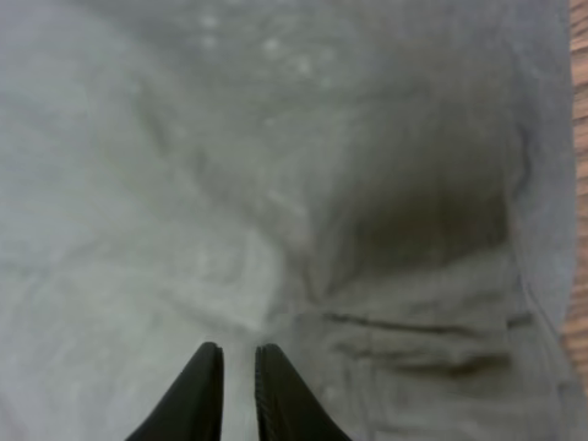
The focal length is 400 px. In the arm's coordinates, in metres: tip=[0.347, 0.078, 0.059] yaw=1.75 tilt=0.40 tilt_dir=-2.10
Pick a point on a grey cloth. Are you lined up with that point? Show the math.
Grey cloth: pixel (174, 173)
Going straight down, the gripper lands at: (290, 280)
Gap right in the image ~ -0.051 m
Gap up in the image ~ 0.041 m
Image right, in the arm's axes = (cos(yaw), sin(yaw)) = (cos(1.75), sin(1.75)) = (-0.178, 0.984)
Image up, in the arm's axes = (-sin(yaw), cos(yaw)) = (-0.984, -0.178)
Move = gap right * image right + gap up * image up = -0.051 * (-0.178, 0.984) + 0.041 * (-0.984, -0.178) = (-0.031, -0.057) m
Goal = tip + move = (0.347, 0.078) + (-0.031, -0.057) = (0.316, 0.021) m
Distance to move = sqrt((-0.031)**2 + (-0.057)**2) = 0.065 m
Lined up (within 0.02 m)? 0.065 >= 0.02, so no
